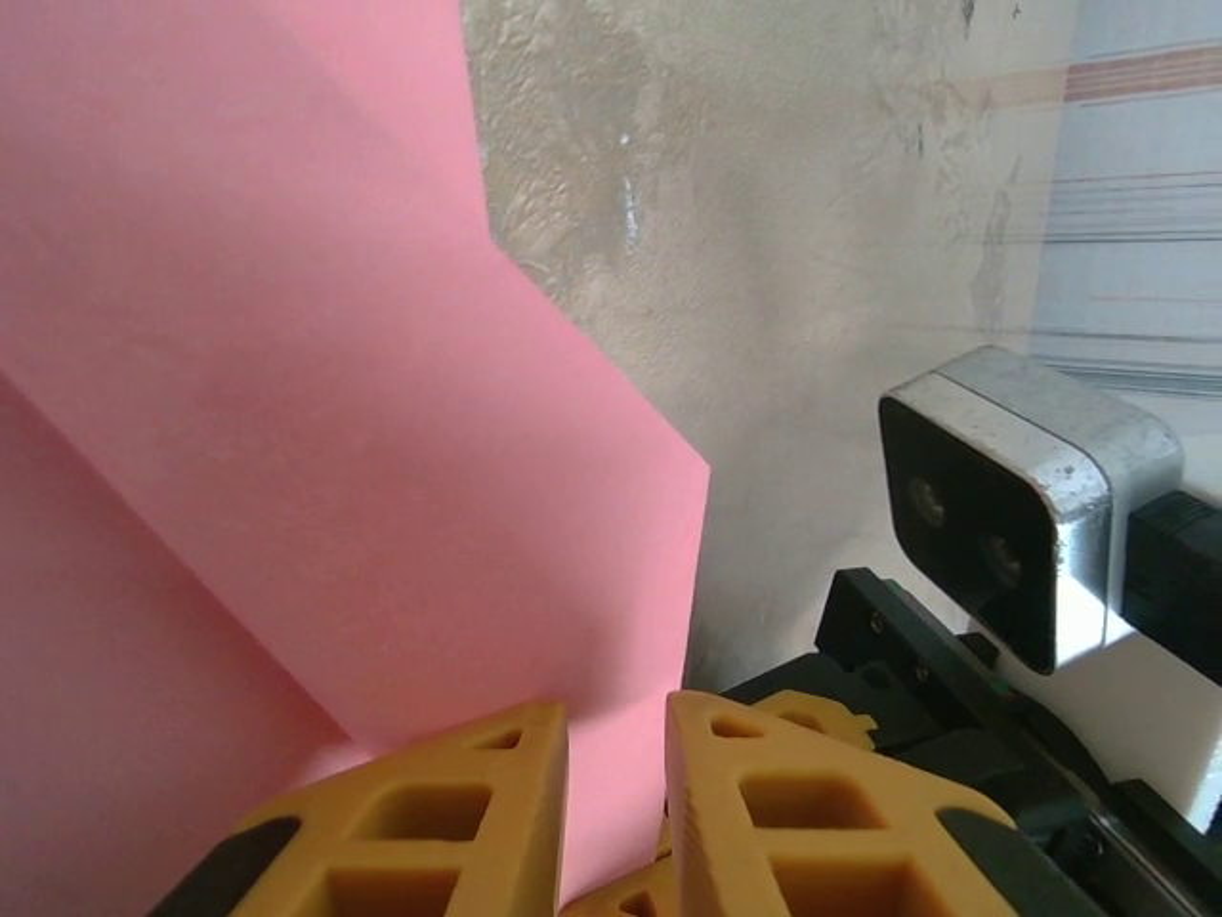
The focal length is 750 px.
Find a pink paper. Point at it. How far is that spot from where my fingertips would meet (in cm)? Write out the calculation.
Where the fingertips would meet: pixel (609, 725), depth ≈ 9.4 cm
Pink paper: pixel (264, 314), depth ≈ 6.4 cm
Ahead = object depth − fingertip depth = 6.4 − 9.4 = -3.0 cm
Right of the fingertips ≈ -3.0 cm
Down from the fingertips ≈ -4.6 cm
Straight-line distance = √(ahead² + right² + down²) = √((-3.0)² + (-3.0)² + (-4.6)²) = 6.3 cm
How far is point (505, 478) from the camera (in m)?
0.086
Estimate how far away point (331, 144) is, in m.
0.064
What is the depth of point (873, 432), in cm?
26.6
